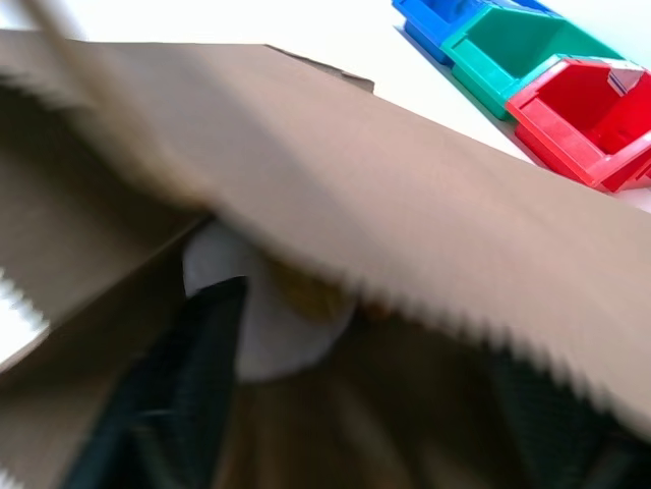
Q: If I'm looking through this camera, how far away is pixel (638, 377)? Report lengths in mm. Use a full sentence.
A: Measured from the camera, pixel (638, 377) is 63 millimeters away.
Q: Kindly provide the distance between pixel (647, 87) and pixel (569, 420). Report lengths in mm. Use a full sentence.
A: The distance from pixel (647, 87) to pixel (569, 420) is 489 millimeters.
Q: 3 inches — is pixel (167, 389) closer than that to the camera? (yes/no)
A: Yes
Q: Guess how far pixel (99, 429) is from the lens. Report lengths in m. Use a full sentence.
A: Looking through the camera, pixel (99, 429) is about 0.058 meters away.
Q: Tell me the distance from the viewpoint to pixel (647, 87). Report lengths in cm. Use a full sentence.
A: In camera coordinates, pixel (647, 87) has a depth of 40.7 centimeters.
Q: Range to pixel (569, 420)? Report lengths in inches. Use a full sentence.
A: Looking through the camera, pixel (569, 420) is about 2.6 inches away.
